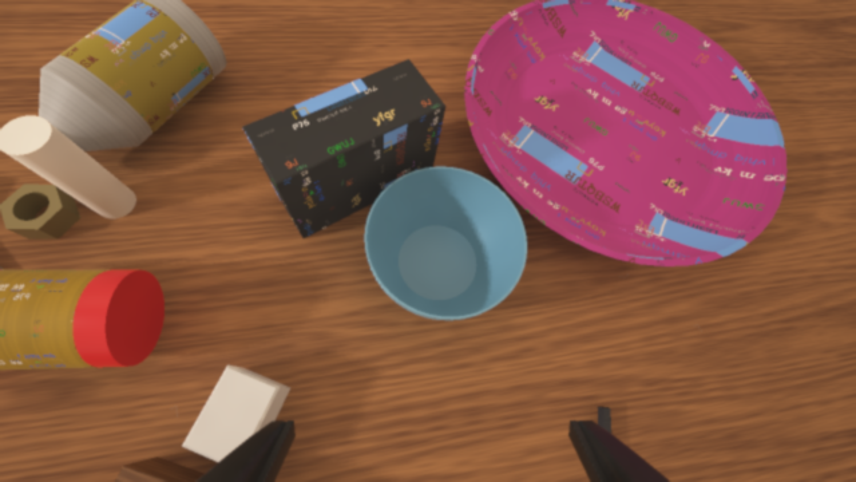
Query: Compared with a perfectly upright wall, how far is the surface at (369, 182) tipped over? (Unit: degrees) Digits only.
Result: 0
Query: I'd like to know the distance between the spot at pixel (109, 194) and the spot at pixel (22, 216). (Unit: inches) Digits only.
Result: 2.4
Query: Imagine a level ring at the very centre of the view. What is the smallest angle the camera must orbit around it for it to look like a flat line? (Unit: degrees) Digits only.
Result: 67
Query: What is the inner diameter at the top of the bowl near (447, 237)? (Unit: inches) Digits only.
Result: 3.9
